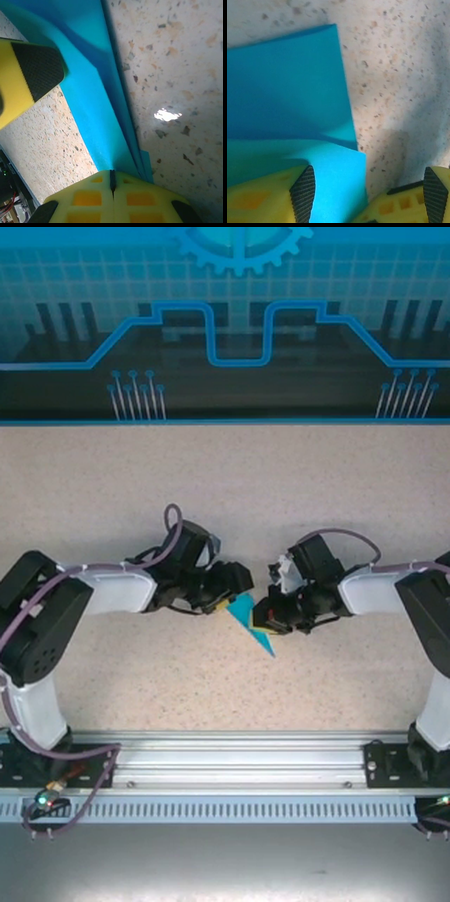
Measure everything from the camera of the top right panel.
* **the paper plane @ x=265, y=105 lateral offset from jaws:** Left by 4 centimetres
